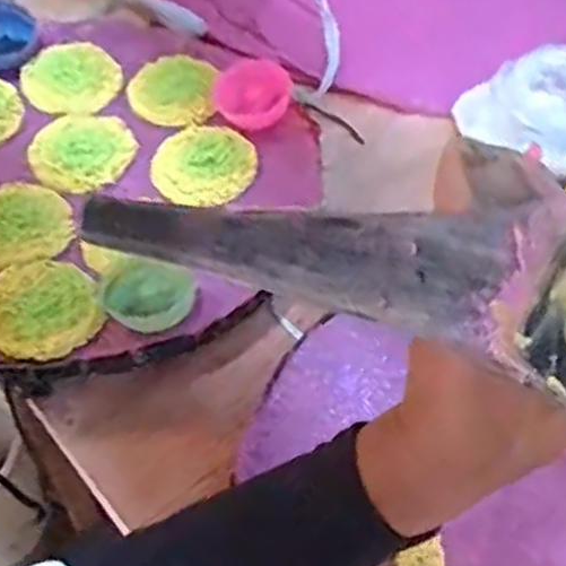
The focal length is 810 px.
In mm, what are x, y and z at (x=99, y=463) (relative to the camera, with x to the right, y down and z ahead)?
(-119, 120, 540)

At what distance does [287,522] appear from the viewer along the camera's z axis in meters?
0.355

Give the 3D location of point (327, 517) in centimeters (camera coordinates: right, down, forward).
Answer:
(2.0, 10.5, 35.2)

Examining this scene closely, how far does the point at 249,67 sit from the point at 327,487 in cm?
43.4

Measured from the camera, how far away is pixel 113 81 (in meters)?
0.718

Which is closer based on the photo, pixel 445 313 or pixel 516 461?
pixel 445 313

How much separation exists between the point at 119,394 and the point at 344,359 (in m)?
0.157

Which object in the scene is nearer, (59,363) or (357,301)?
(357,301)

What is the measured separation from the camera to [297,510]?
1.164 feet

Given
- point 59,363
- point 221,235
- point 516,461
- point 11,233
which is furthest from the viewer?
point 11,233

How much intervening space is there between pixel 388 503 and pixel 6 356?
1.054ft

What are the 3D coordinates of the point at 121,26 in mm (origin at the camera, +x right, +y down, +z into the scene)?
(-140, -225, 776)

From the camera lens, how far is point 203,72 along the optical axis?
70.5 cm

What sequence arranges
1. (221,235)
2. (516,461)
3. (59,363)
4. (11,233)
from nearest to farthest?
(221,235) < (516,461) < (59,363) < (11,233)

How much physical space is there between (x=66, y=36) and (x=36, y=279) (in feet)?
0.882

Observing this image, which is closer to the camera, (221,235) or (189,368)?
(221,235)

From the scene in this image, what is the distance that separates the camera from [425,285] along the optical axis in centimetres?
22.2

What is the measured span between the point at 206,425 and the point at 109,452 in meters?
0.065

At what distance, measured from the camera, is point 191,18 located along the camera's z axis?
78.3cm

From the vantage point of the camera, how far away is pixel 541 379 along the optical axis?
0.228 m

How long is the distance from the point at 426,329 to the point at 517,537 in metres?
0.337

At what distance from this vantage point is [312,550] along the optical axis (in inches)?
13.84

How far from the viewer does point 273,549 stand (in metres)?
0.355
